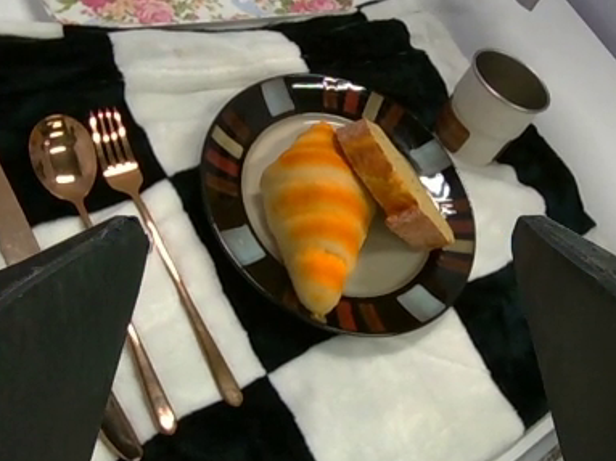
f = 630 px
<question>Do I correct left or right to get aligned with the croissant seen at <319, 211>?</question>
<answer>Left.</answer>
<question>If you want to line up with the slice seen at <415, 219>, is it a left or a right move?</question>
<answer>Right.</answer>
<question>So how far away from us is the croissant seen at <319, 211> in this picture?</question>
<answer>41.1 cm.</answer>
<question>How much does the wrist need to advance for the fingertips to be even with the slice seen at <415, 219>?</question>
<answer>15.1 cm.</answer>
